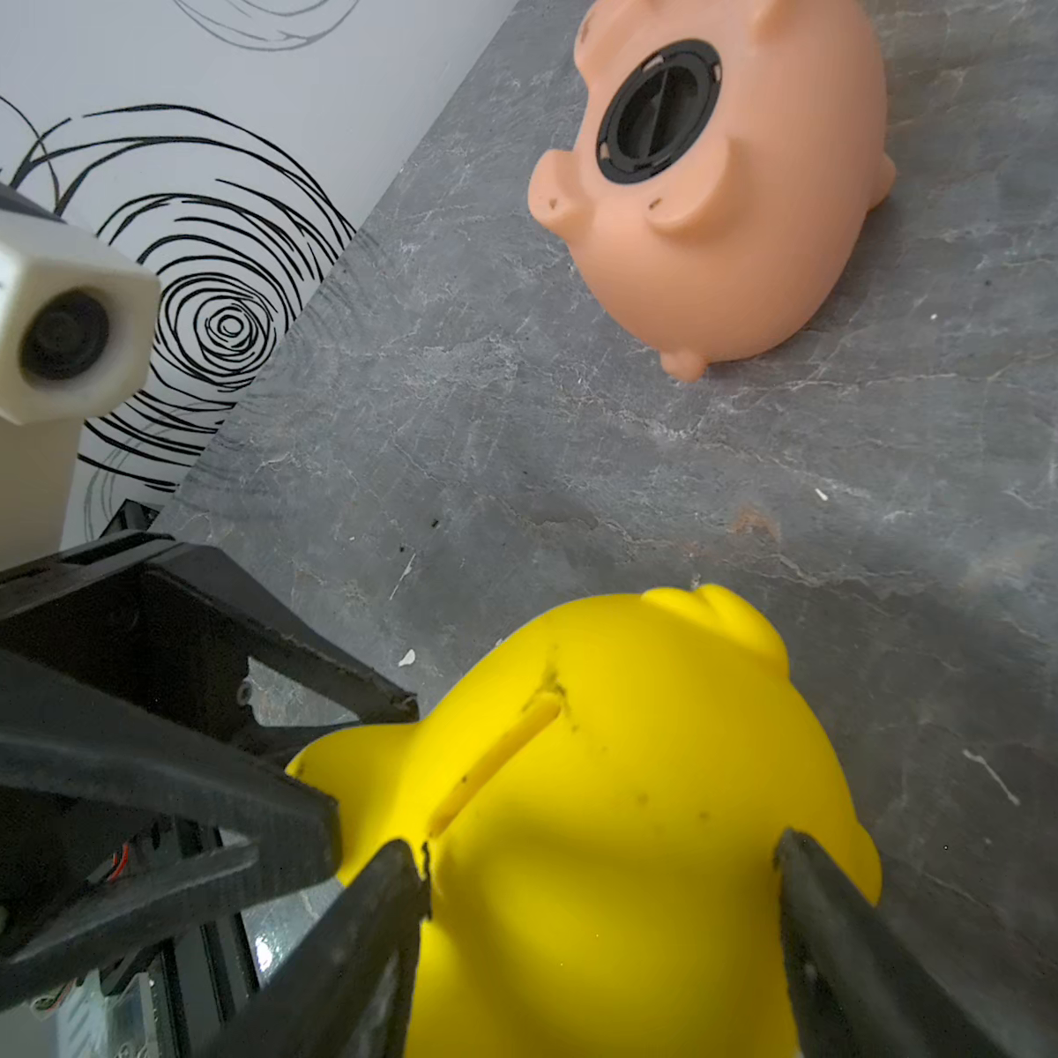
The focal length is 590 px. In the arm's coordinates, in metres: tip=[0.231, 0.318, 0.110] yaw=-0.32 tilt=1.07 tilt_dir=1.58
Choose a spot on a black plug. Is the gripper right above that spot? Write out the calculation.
Black plug: at (659, 109)
Where the gripper would land: (597, 865)
Gap right in the picture ≈ 0.021 m
Gap up in the picture ≈ 0.191 m
Picture right, in the arm's axes = (cos(yaw), sin(yaw)) = (cos(-0.32), sin(-0.32)) = (0.949, -0.315)
Picture up, in the arm's axes = (-sin(yaw), cos(yaw)) = (0.315, 0.949)
Move = gap right × picture right + gap up × picture up = 0.021 × (0.949, -0.315) + 0.191 × (0.315, 0.949) = (0.080, 0.175) m
Goal = tip + move = (0.231, 0.318) + (0.080, 0.175) = (0.311, 0.493) m
Length of the move = √(0.080² + 0.175²) = 0.192 m
Lined up (within 0.02 m)? 0.192 ≥ 0.02, so no
